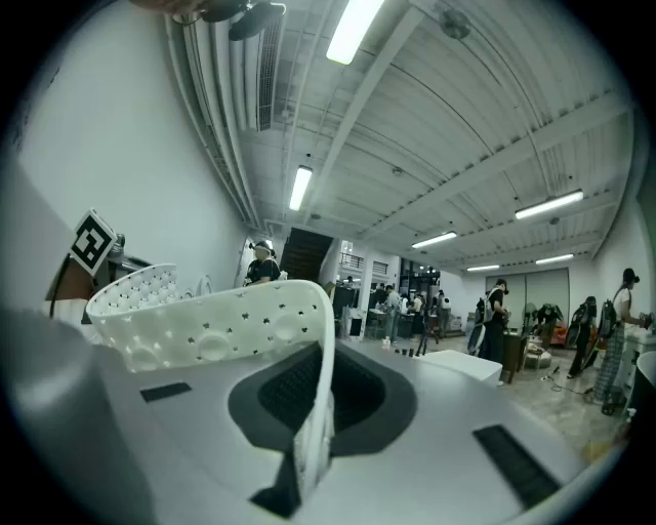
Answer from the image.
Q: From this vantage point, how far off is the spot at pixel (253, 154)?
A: 1.943 metres
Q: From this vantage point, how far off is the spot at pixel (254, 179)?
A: 2.576 metres
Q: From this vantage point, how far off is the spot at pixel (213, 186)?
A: 2.101 metres
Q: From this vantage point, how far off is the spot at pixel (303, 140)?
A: 1.696 metres
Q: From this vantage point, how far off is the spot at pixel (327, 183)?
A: 2.520 metres
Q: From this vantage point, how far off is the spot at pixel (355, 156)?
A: 1.859 metres
